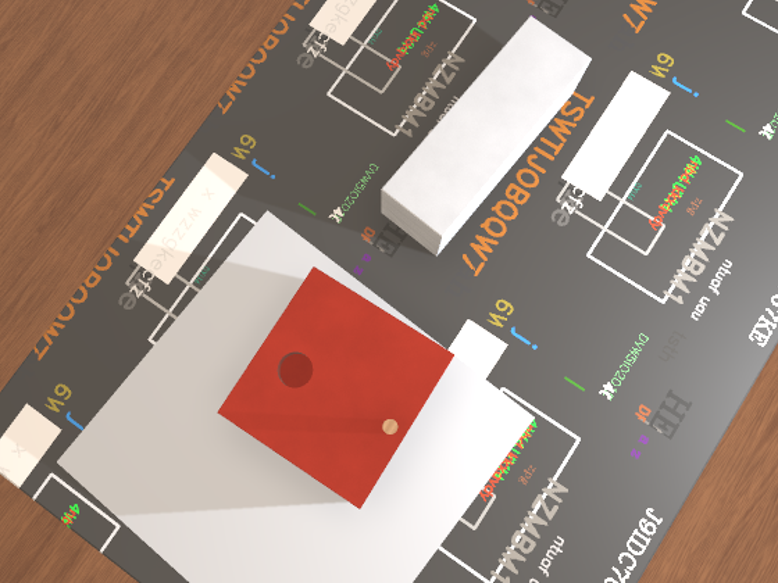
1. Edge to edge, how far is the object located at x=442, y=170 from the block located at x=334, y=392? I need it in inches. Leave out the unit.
2.9
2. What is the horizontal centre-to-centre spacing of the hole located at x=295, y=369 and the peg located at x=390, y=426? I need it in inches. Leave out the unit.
3.2
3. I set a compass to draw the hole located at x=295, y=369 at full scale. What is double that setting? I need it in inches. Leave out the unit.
1.1
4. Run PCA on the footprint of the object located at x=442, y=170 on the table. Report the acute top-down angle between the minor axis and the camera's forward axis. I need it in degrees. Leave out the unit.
50
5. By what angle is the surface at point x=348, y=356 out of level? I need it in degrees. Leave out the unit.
0
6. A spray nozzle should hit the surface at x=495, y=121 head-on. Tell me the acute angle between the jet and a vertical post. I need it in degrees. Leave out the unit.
0
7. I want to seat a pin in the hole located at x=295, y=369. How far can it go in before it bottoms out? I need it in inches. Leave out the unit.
0.6
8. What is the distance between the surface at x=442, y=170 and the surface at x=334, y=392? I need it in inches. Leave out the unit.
7.6
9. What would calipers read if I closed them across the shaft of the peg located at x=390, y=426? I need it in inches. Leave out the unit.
0.4
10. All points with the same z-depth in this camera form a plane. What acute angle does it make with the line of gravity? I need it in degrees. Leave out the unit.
80
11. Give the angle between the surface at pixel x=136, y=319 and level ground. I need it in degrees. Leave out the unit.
0
